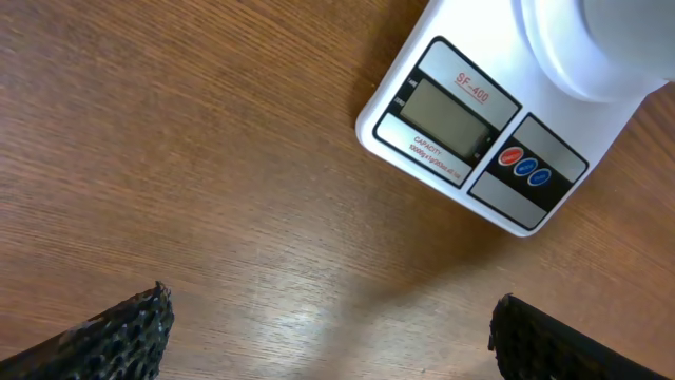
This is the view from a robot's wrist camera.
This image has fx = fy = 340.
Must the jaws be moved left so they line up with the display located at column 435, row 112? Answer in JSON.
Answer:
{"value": false}
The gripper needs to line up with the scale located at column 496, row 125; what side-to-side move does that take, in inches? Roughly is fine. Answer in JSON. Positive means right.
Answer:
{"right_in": 3}
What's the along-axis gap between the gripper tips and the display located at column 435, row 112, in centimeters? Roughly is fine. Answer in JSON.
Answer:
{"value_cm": 10}
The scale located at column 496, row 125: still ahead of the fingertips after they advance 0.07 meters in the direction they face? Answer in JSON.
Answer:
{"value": true}
